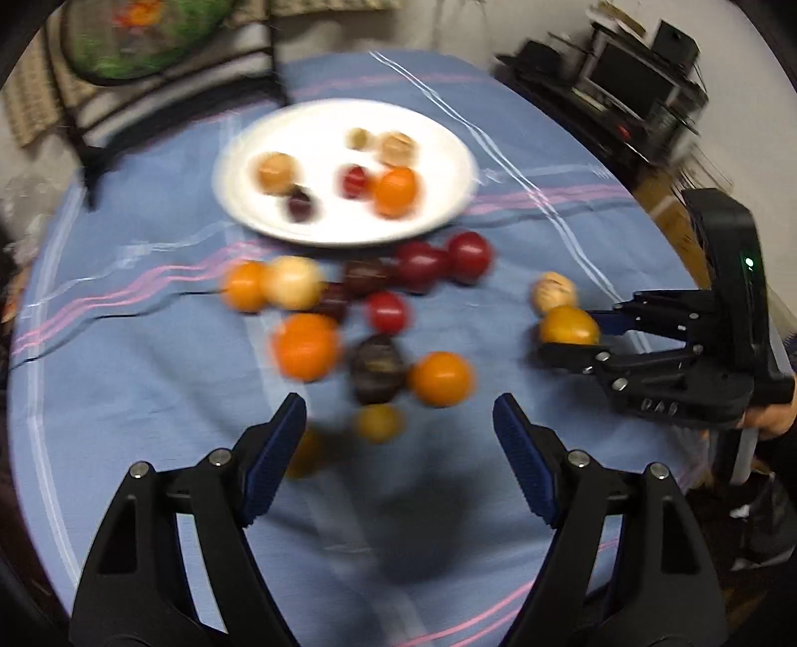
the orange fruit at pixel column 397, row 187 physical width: 3.7 centimetres.
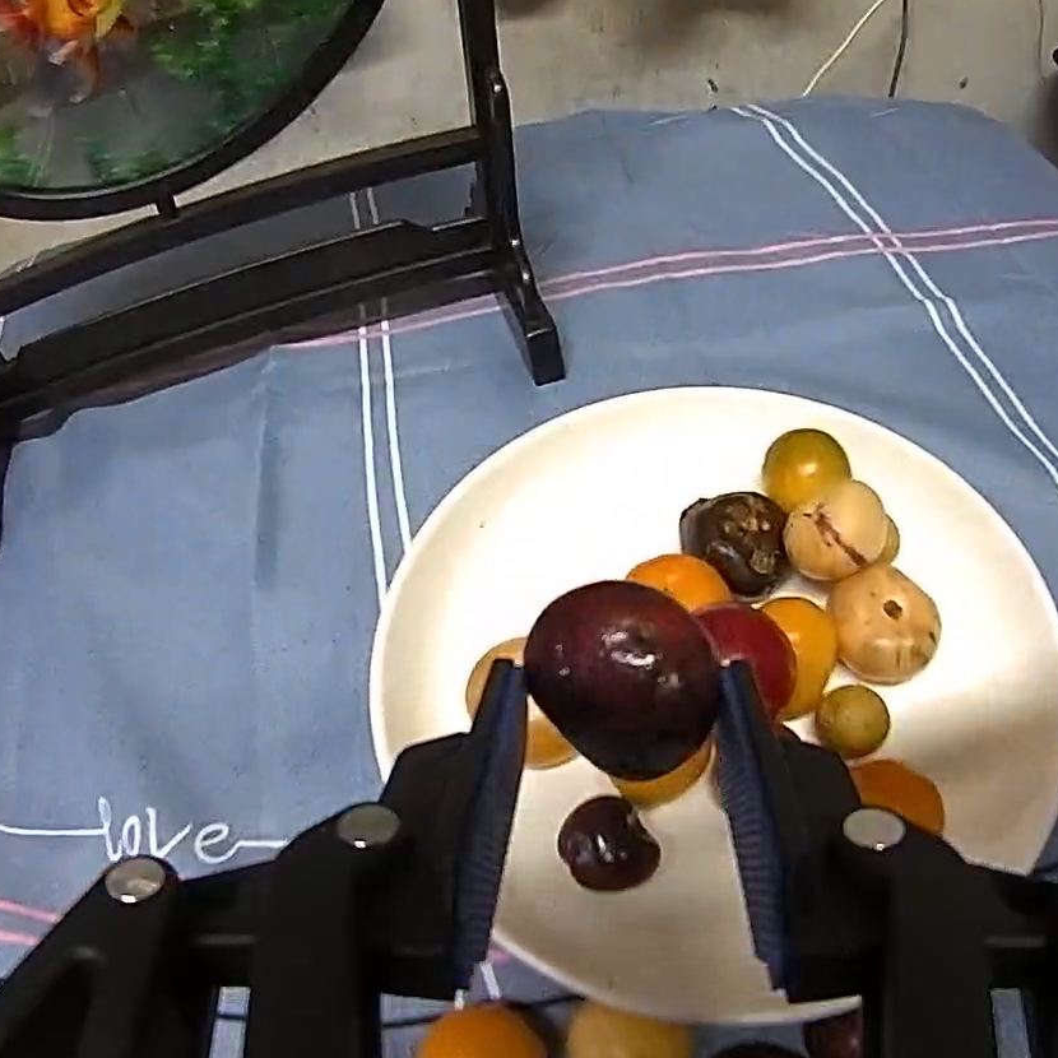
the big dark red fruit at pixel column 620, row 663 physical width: 2.6 centimetres.
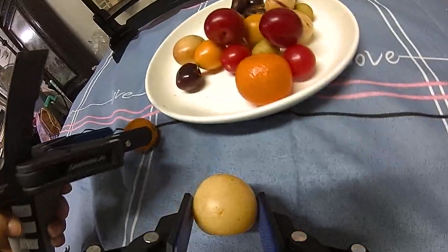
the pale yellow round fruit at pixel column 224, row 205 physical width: 3.6 centimetres.
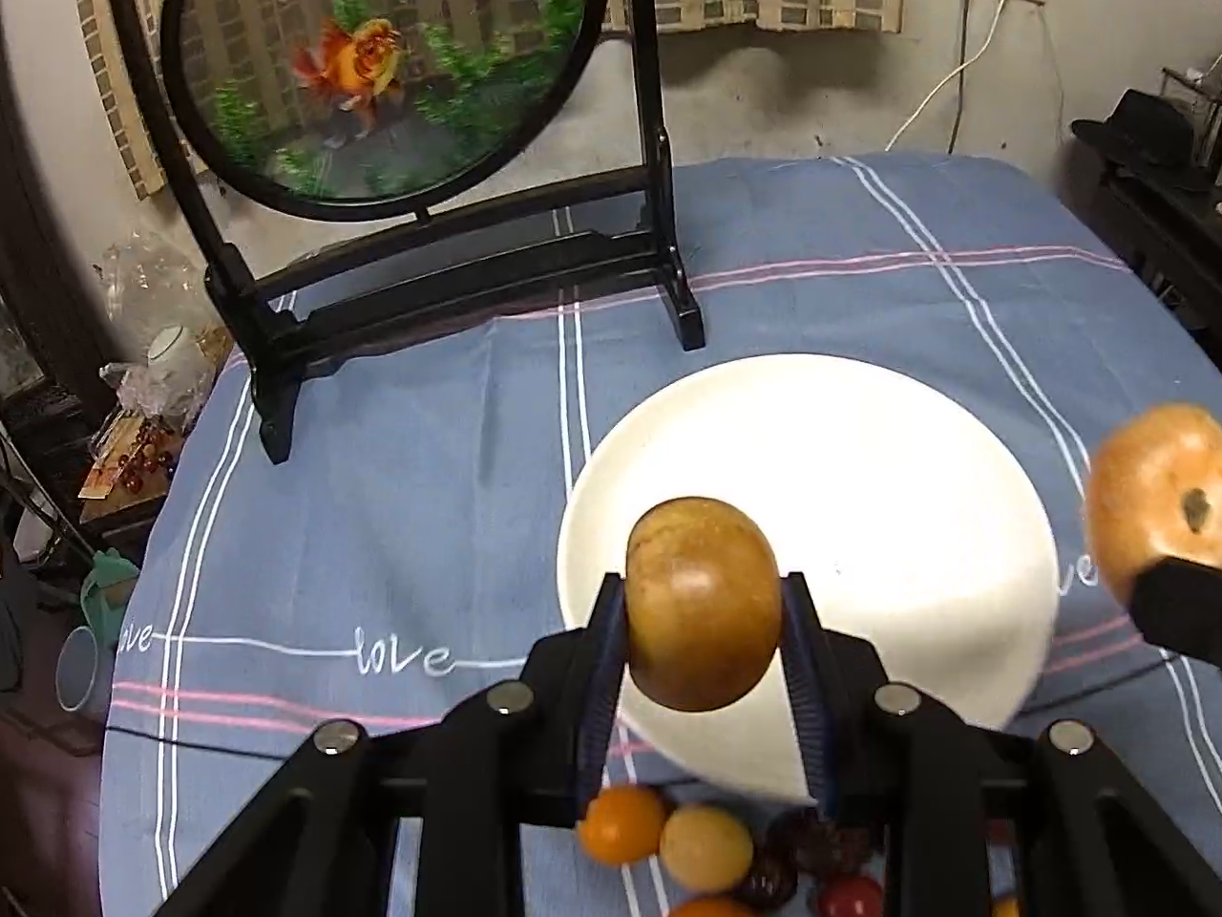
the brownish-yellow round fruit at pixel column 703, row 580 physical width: 3.1 centimetres.
